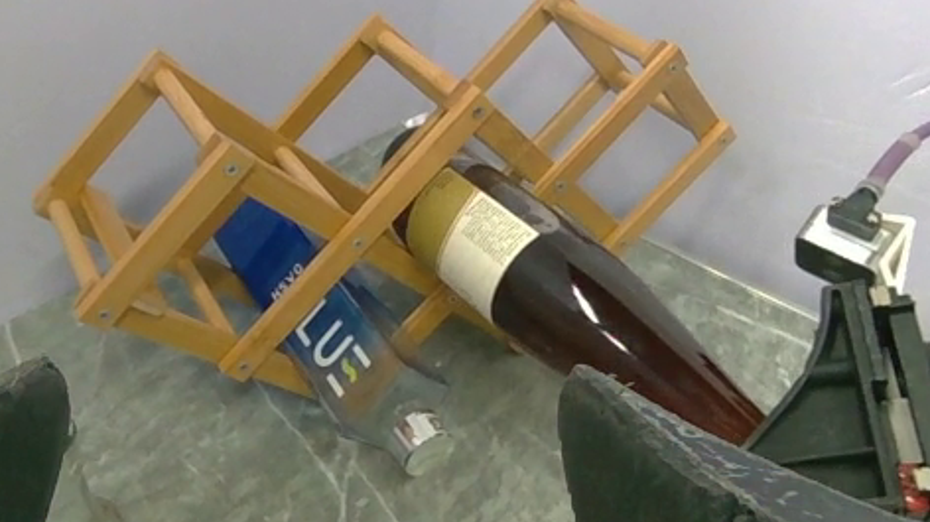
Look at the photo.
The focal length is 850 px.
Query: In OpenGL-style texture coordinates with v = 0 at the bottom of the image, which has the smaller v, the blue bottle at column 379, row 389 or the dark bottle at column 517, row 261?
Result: The blue bottle
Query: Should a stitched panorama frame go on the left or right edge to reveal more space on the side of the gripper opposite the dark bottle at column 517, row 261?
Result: Left
